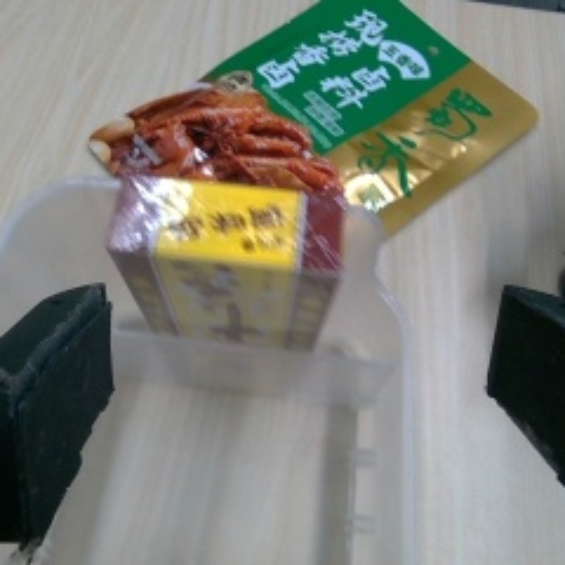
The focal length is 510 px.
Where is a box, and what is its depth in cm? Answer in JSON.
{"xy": [224, 250], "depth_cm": 12.7}
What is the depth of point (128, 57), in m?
0.336
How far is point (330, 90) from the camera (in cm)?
31.2
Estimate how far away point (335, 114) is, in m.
0.303
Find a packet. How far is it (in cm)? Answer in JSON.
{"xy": [351, 109], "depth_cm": 30.7}
